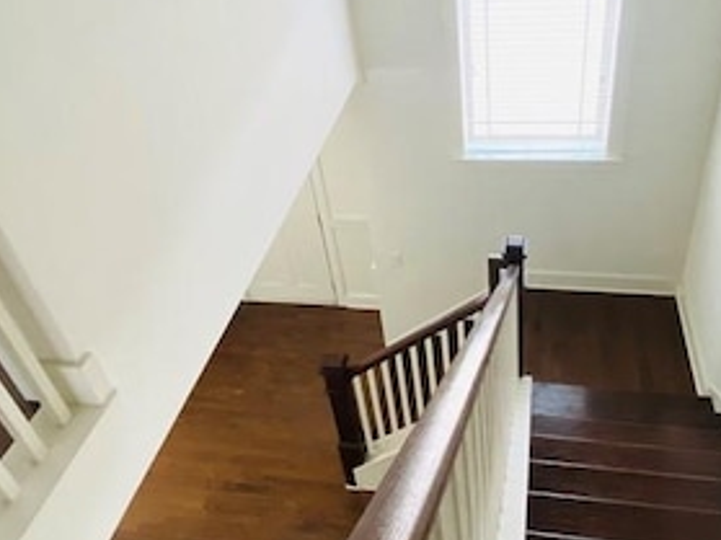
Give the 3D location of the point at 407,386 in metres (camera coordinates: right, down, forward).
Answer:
(0.23, 0.53, 3.32)

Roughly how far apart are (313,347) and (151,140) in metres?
3.26

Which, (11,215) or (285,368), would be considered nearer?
(11,215)

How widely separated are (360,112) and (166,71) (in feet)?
7.78

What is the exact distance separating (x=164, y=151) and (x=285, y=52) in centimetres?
105

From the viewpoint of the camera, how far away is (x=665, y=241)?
4.21m

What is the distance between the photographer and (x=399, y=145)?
4238 mm

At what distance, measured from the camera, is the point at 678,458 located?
2.59m

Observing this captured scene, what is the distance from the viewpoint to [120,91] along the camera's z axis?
1.73 m

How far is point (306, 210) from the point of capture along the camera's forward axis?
4.94 metres

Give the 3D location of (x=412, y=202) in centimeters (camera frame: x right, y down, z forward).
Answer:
(35, -46, 448)

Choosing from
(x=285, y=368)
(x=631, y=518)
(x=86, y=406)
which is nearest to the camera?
(x=86, y=406)

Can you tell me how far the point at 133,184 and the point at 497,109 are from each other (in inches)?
105

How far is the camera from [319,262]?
5176 millimetres

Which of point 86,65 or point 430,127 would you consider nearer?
point 86,65

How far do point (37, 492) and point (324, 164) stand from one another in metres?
3.34

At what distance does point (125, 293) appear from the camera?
1.81m

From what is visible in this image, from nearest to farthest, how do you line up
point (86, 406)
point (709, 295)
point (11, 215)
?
point (11, 215)
point (86, 406)
point (709, 295)

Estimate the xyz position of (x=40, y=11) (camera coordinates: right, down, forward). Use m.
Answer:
(-0.66, -0.54, 1.45)

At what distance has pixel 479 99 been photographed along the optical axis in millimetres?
3953

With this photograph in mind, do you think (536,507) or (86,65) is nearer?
(86,65)

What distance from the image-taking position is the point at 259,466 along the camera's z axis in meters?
4.04

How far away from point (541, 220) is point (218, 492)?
2454mm
